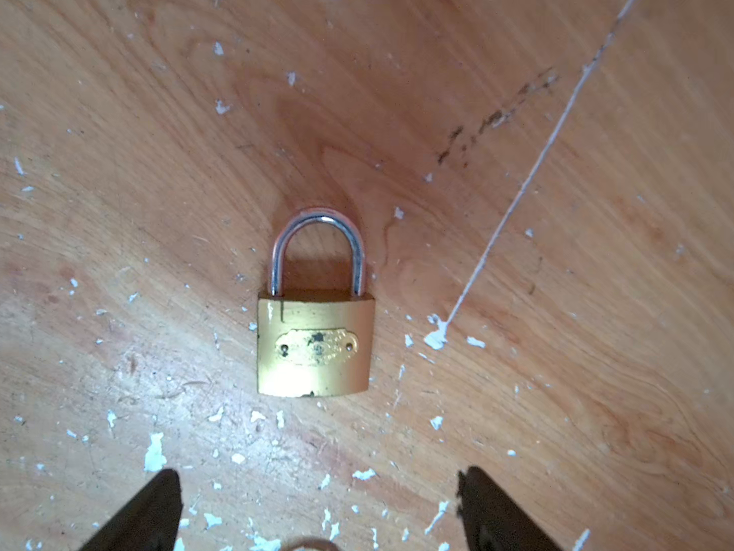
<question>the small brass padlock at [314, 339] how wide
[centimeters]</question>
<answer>Roughly 5 cm.</answer>
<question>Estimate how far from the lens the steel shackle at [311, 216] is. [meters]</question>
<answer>Around 0.14 m.</answer>
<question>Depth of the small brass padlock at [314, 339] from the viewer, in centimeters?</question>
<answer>The small brass padlock at [314, 339] sits about 14 cm away.</answer>
